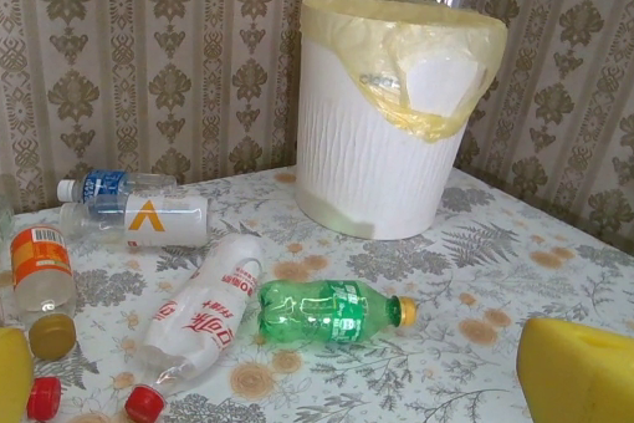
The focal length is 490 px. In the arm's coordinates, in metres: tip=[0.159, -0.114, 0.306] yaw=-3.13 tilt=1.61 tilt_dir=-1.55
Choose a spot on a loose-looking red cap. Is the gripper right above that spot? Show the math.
Loose-looking red cap: pixel (44, 398)
Spot straight below the gripper: below the picture
Error right in the picture ≈ -0.158 m
Error up in the picture ≈ 0.198 m
Picture right, in the arm's axes = (cos(yaw), sin(yaw)) = (cos(-3.13), sin(-3.13)) = (-1.000, -0.012)
Picture up, in the arm's axes = (-sin(yaw), cos(yaw)) = (0.012, -1.000)
Move = error right · picture right + error up · picture up = -0.158 · (-1.000, -0.012) + 0.198 · (0.012, -1.000) = (0.160, -0.196) m
Target = tip + move = (0.159, -0.114) + (0.160, -0.196) = (0.319, -0.310) m
Distance to move = √(0.160² + (-0.196)²) = 0.253 m
Lined up (within 0.02 m)? 0.253 ≥ 0.02, so no
